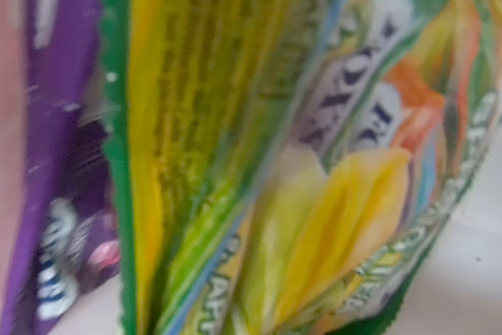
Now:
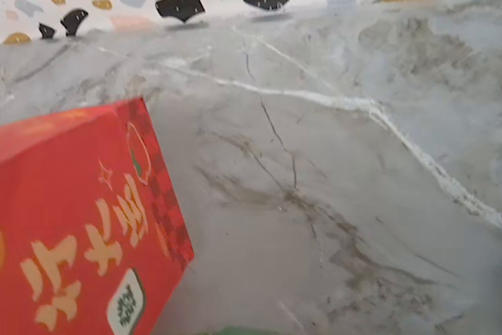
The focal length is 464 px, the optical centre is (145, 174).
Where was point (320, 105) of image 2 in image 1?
out of view
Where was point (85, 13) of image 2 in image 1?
out of view
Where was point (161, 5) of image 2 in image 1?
out of view
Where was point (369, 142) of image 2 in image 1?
out of view
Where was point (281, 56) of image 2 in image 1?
out of view
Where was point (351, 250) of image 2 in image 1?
out of view
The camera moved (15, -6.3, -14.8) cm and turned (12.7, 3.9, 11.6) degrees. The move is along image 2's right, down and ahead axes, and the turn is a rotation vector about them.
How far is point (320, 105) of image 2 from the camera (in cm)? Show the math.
In image 1: out of view, so can't triangulate
Depth ~ 38.6 cm
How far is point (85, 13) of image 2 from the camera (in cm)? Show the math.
In image 1: out of view, so can't triangulate
Depth ~ 59.0 cm
